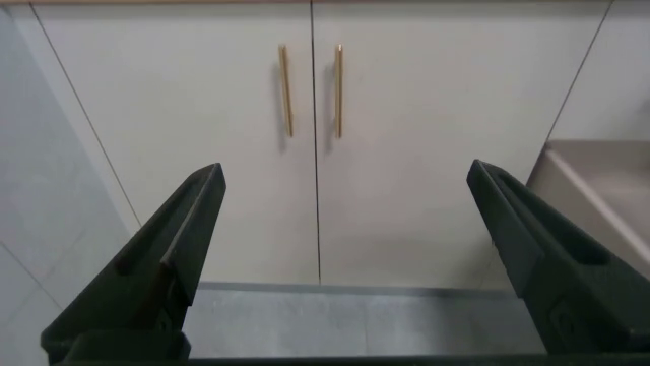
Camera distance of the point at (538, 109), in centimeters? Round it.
52 centimeters

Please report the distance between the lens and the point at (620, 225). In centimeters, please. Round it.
43 centimeters

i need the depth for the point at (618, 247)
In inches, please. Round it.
17 inches

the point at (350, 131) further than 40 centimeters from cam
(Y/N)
Y

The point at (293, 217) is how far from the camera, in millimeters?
689 millimeters

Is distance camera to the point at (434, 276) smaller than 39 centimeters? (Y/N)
N

